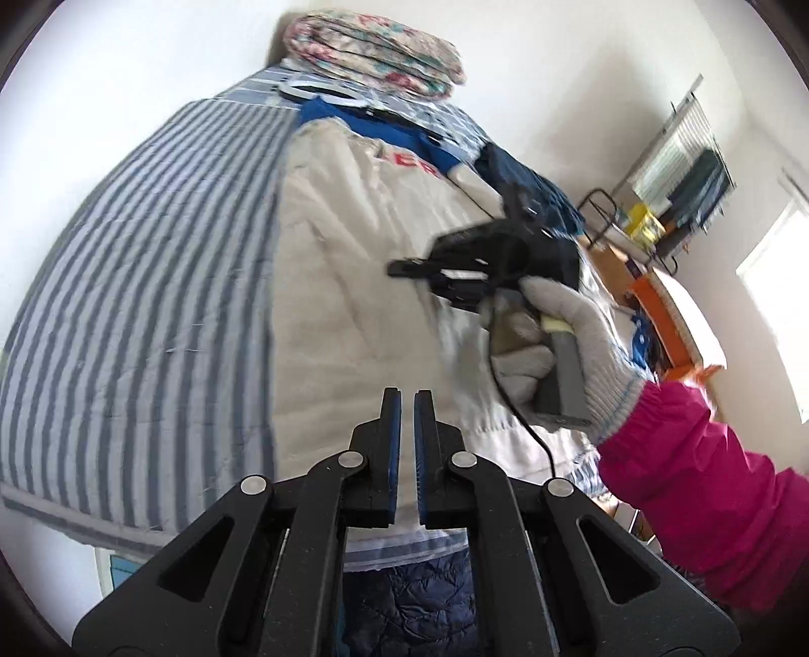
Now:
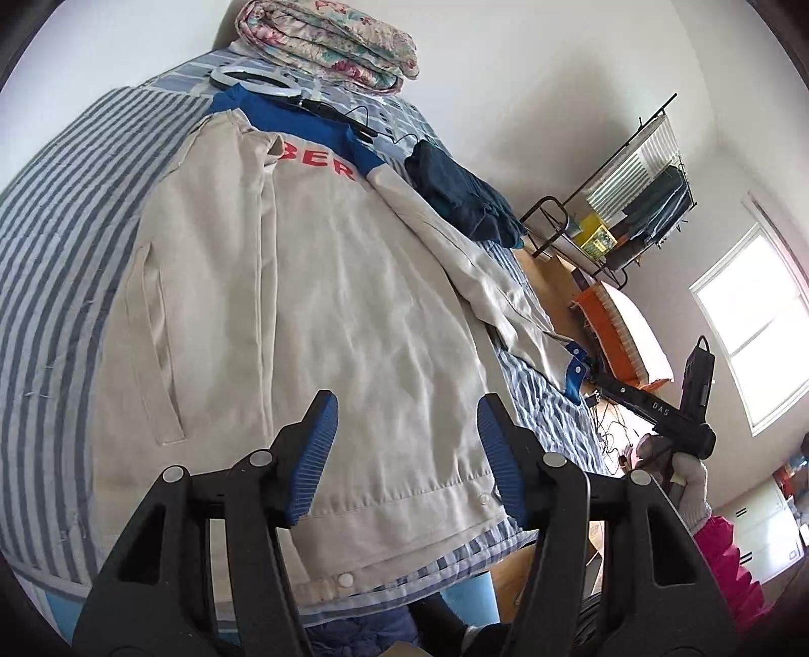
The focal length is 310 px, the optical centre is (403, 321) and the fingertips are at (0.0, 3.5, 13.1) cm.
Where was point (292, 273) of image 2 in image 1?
[416, 250]
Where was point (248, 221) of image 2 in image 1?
[376, 209]
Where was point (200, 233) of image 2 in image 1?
[342, 217]
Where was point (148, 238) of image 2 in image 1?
[299, 217]
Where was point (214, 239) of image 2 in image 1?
[356, 221]
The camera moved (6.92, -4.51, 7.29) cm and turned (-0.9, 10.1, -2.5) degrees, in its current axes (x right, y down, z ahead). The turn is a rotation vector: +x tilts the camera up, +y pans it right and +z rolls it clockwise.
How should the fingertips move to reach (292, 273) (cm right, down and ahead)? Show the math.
Match in image 1: (416, 250)
Lens distortion: too large to triangulate
Depth ≈ 30.1 cm
Right of the camera ≈ -11.4 cm
Down from the camera ≈ -4.9 cm
From the fingertips = (right, down, depth) - fingertips = (-11.4, -4.9, 30.1) - (0.0, 3.5, 13.1) = (-11.4, -8.4, 17.0) cm
Is that point where the fingertips would close? no
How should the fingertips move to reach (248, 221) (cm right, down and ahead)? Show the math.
Match in image 1: (376, 209)
Lens distortion: too large to triangulate
Depth ≈ 28.4 cm
Right of the camera ≈ -16.3 cm
Down from the camera ≈ -10.4 cm
From the fingertips = (right, down, depth) - fingertips = (-16.3, -10.4, 28.4) - (0.0, 3.5, 13.1) = (-16.3, -13.9, 15.3) cm
Is that point where the fingertips would close? no
